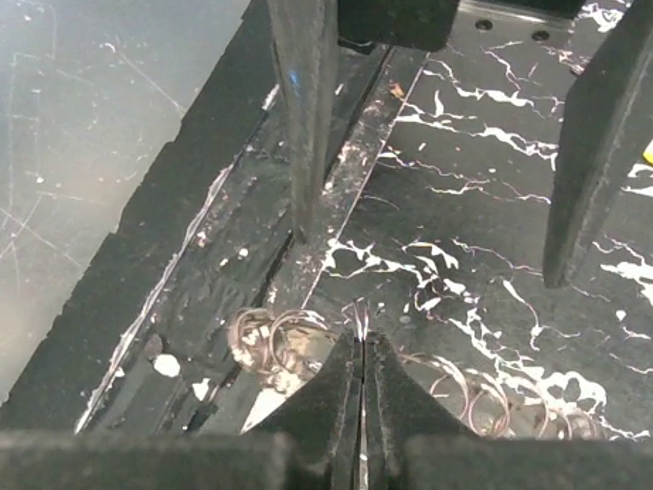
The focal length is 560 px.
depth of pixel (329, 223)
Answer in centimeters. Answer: It's about 40.0 cm away.
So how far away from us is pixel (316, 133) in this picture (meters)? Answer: About 0.153 m from the camera.
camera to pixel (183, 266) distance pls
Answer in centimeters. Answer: Looks like 39.7 cm.
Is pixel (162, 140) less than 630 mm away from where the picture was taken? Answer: yes
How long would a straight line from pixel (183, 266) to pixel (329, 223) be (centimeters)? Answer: ~10.7 cm
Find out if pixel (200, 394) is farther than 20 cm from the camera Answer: yes
